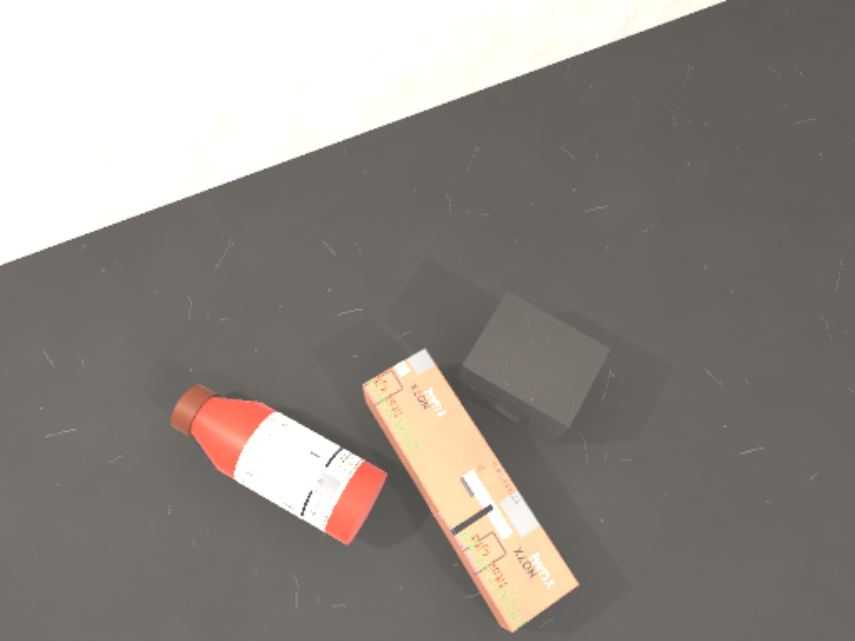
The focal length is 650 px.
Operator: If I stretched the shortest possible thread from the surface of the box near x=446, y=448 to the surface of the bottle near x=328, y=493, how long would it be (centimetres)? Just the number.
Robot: 1.3
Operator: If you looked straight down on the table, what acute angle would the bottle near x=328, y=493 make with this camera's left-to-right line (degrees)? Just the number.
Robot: 28
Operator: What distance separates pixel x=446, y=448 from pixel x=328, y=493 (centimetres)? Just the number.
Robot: 7.2
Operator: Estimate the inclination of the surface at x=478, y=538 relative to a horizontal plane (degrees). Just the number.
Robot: 0
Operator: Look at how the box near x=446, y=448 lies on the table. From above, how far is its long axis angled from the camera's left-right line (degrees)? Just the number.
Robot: 58
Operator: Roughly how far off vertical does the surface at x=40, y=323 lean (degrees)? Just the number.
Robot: 90
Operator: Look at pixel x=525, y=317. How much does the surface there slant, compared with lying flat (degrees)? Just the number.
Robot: 0
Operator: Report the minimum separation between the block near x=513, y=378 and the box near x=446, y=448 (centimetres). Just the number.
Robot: 1.0
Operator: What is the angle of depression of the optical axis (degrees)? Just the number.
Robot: 69
